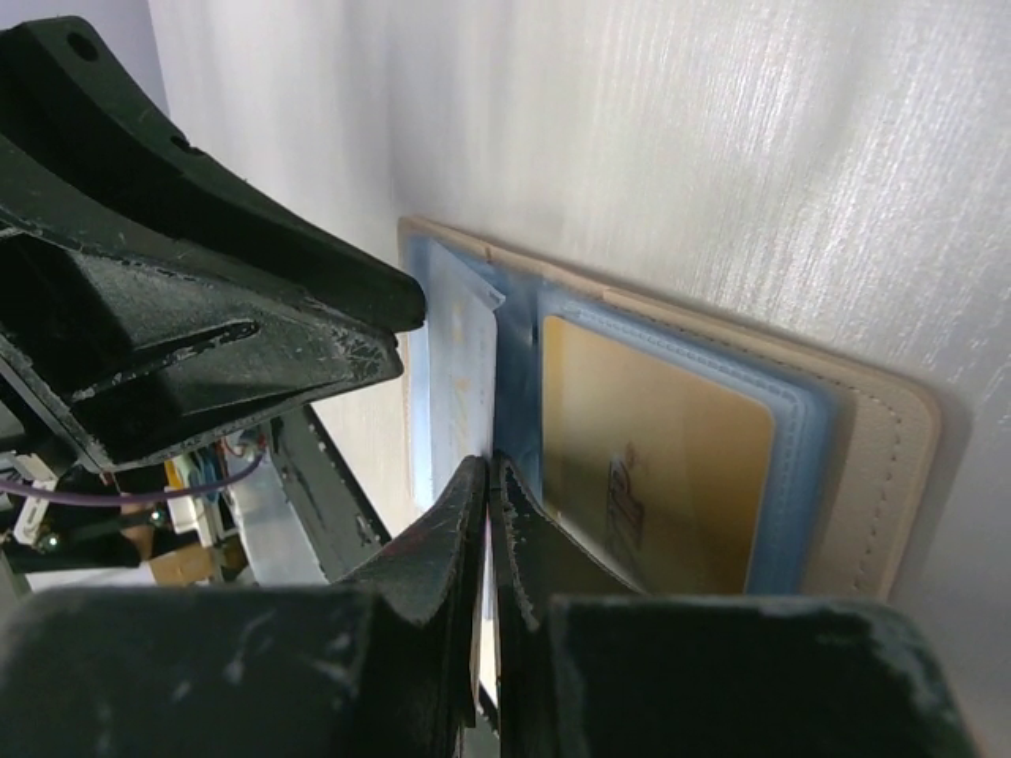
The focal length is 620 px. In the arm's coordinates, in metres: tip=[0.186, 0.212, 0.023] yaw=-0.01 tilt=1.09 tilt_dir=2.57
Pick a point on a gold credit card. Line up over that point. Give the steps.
Gold credit card: at (657, 450)
Spot straight below the gripper: (535, 454)
Error right in the picture ≈ 0.044 m
Error up in the picture ≈ 0.022 m
Picture right, in the arm's axes = (cos(yaw), sin(yaw)) = (cos(-0.01), sin(-0.01)) = (1.000, -0.010)
Picture up, in the arm's axes = (-sin(yaw), cos(yaw)) = (0.010, 1.000)
Move = error right * picture right + error up * picture up = 0.044 * (1.000, -0.010) + 0.022 * (0.010, 1.000) = (0.044, 0.022) m
Target = tip + move = (0.186, 0.212) + (0.044, 0.022) = (0.230, 0.234) m
Length of the move = sqrt(0.044^2 + 0.022^2) = 0.049 m
Lined up before moving (within 0.02 m)? 0.049 >= 0.02, so no
